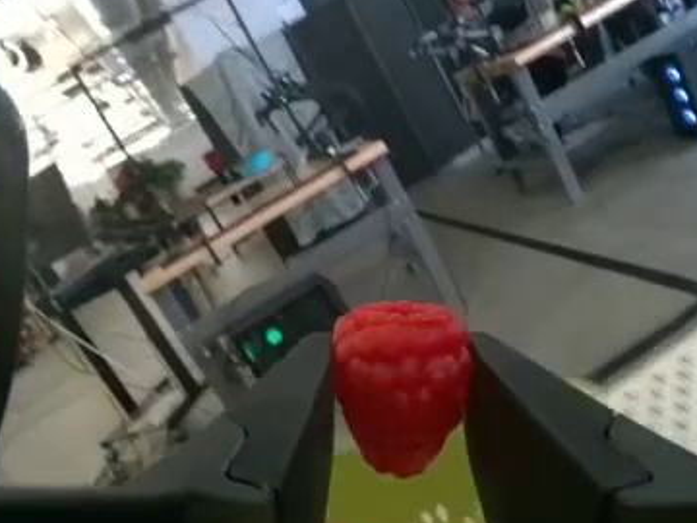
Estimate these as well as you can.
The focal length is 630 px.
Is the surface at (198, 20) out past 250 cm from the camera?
Yes.
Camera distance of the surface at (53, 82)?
Around 378.6 cm.
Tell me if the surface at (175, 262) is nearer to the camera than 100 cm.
No.
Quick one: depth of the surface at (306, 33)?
Around 412.7 cm.
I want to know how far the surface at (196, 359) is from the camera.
Around 287.0 cm.
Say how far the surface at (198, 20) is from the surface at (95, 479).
Around 275.9 cm.
